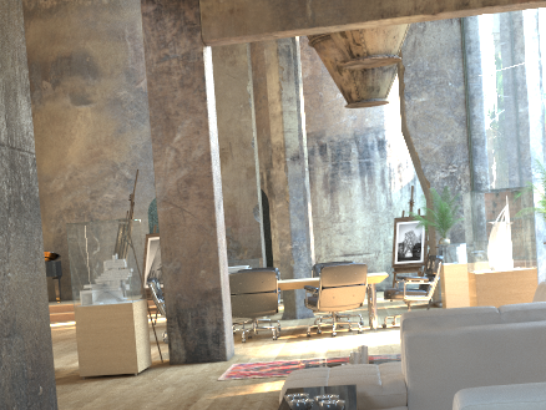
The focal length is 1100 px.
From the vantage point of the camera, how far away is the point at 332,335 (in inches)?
532

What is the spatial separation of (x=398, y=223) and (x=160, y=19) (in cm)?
1022

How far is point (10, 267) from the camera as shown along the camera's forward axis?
4.37 m

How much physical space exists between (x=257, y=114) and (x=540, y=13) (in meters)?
17.4

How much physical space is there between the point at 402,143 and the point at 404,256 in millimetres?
5209

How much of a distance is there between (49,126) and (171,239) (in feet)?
48.2

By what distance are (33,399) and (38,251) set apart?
683 millimetres

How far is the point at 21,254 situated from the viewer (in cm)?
454

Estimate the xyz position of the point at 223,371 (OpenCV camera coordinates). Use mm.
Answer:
(-464, 1591, 10376)

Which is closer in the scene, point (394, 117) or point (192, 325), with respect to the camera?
point (192, 325)

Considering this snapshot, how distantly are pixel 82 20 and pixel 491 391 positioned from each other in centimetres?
2352

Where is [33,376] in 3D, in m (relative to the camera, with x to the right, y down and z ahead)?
(-1.01, 0.72, 4.53)

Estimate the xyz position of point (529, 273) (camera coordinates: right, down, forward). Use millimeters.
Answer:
(2531, 699, 11213)

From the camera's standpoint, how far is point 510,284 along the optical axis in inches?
442

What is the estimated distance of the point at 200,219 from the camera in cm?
1147

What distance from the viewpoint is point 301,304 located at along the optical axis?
17454 mm

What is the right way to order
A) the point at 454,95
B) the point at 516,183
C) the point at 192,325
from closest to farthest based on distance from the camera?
1. the point at 192,325
2. the point at 454,95
3. the point at 516,183

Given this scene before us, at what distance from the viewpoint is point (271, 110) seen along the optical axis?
17719 millimetres

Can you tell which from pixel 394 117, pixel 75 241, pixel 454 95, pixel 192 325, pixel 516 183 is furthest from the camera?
pixel 516 183

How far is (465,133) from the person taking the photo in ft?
58.1

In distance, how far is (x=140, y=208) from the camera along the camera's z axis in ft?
83.4

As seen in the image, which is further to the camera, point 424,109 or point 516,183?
point 516,183

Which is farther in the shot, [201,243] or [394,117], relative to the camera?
[394,117]
